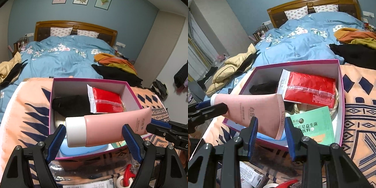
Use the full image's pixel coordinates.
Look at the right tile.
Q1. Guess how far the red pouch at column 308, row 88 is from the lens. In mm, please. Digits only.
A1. 278

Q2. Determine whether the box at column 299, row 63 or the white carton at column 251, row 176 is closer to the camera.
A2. white carton

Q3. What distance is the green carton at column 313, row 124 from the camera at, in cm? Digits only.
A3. 22.0

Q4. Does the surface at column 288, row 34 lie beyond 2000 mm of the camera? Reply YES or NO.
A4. NO.

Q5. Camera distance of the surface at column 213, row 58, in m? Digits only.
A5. 2.007

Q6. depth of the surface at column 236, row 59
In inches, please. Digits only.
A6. 33.5

